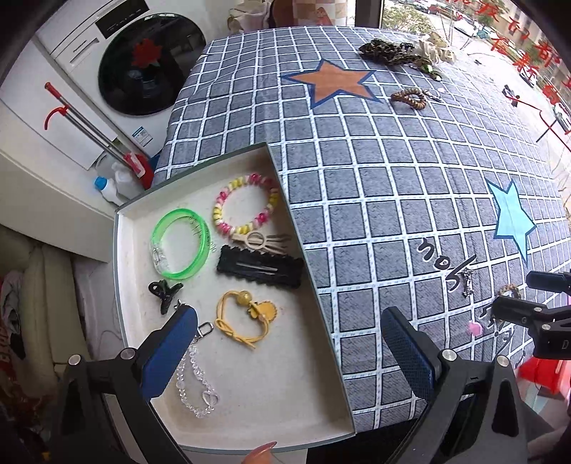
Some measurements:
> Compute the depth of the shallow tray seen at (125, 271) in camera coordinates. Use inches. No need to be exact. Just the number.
8
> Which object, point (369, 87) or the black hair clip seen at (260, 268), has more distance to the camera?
point (369, 87)
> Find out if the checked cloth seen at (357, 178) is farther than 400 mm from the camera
no
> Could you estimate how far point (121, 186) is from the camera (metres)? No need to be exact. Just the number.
0.77
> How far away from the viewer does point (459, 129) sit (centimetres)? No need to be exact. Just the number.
23
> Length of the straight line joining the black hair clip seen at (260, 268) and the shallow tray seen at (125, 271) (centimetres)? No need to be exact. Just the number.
17
